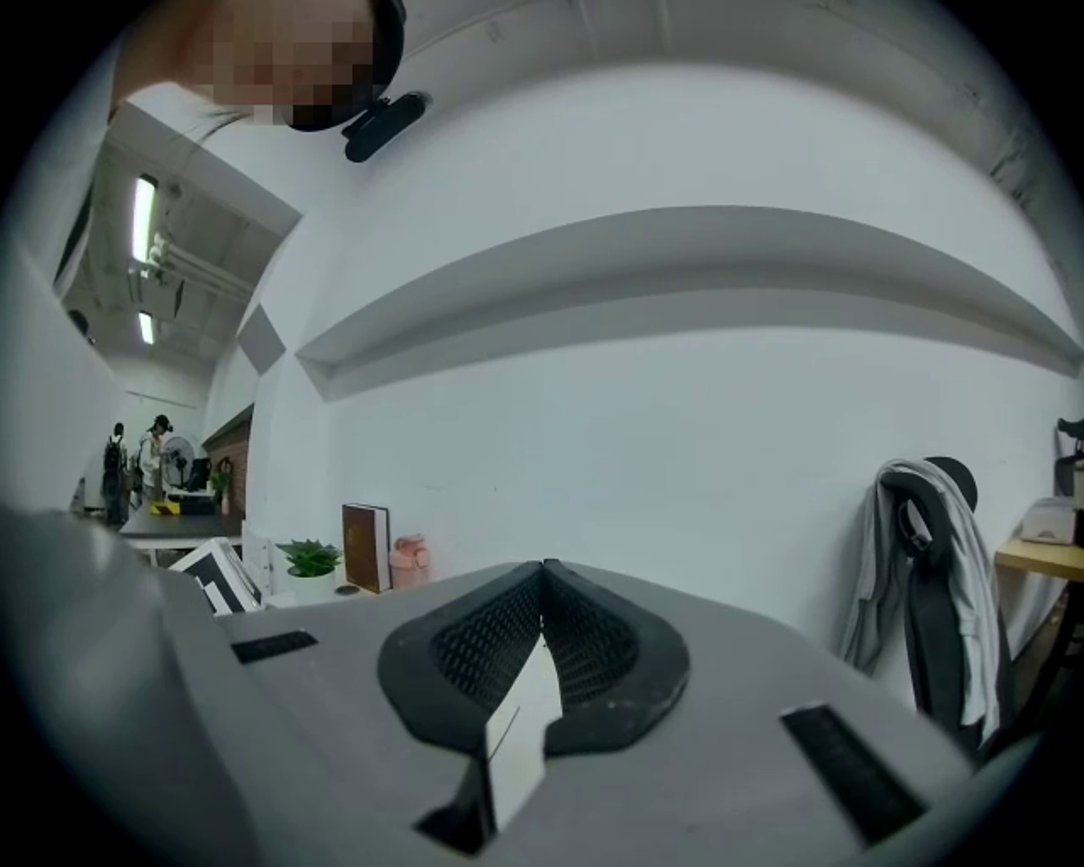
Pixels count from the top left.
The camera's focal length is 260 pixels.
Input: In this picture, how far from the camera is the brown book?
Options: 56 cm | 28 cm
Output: 56 cm
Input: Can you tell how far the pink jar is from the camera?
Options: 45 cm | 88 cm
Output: 45 cm
